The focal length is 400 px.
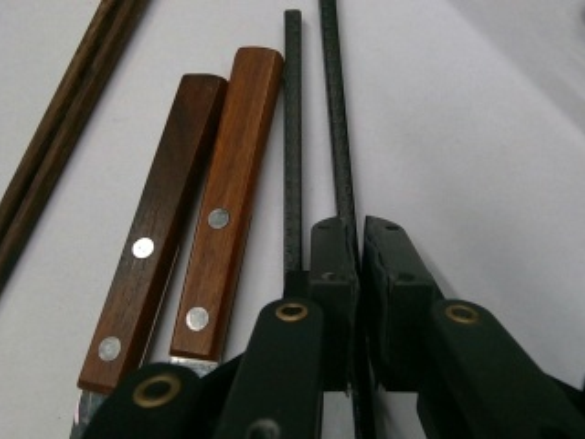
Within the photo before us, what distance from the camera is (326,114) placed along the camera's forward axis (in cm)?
13.0

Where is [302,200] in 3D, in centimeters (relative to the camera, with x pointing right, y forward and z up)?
(0.3, 12.0, 0.6)

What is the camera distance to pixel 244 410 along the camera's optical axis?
0.155 feet

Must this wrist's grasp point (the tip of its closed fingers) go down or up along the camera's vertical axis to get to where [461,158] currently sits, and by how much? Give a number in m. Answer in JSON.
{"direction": "up", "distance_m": 0.025}

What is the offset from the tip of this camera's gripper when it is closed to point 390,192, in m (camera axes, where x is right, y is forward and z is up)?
(0.014, 0.005, 0.014)

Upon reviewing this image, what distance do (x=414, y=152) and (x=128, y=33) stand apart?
0.114 metres

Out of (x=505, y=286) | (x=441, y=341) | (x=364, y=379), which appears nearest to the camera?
(x=441, y=341)

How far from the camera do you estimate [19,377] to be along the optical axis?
4.32 inches

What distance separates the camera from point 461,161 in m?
0.117

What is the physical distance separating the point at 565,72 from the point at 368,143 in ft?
0.228

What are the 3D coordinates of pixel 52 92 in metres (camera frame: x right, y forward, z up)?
(-0.086, 0.147, 0.046)

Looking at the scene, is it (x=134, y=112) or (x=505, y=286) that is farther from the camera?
(x=134, y=112)

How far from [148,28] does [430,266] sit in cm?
13.5

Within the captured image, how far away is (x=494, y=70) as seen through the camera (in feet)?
0.419

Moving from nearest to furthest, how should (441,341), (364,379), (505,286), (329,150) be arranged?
1. (441,341)
2. (364,379)
3. (505,286)
4. (329,150)

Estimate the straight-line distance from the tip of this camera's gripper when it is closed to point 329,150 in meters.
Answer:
0.031

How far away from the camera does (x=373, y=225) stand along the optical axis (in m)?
0.091

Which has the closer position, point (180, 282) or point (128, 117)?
point (180, 282)

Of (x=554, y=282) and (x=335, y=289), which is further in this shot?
(x=554, y=282)

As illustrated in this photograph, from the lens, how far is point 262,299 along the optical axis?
0.110 m

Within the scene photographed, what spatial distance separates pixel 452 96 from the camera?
12.6cm

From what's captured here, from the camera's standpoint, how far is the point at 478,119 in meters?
0.121

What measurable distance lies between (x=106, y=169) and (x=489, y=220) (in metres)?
0.119

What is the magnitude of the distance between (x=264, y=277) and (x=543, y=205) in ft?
0.268

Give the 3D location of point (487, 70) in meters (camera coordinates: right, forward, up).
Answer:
(0.065, 0.128, 0.050)

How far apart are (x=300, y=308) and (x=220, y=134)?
0.227 ft

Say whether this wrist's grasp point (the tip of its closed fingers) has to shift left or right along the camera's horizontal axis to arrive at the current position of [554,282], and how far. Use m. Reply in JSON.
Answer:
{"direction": "right", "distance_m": 0.054}
